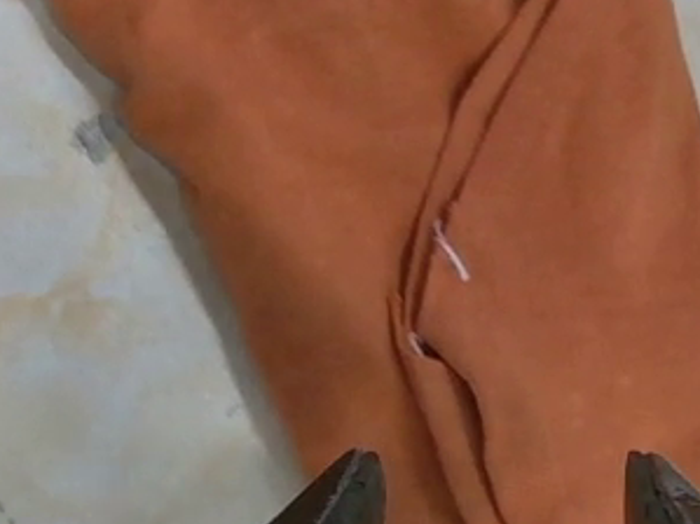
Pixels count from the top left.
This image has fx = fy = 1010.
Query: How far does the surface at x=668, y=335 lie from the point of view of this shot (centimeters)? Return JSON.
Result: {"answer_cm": 18.7}
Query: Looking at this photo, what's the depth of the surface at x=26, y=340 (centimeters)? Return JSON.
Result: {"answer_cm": 15.3}
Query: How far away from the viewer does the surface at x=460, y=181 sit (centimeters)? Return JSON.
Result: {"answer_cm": 17.4}
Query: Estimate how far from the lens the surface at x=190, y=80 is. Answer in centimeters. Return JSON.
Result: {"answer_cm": 15.6}
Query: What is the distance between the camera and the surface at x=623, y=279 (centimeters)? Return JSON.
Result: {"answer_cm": 18.3}
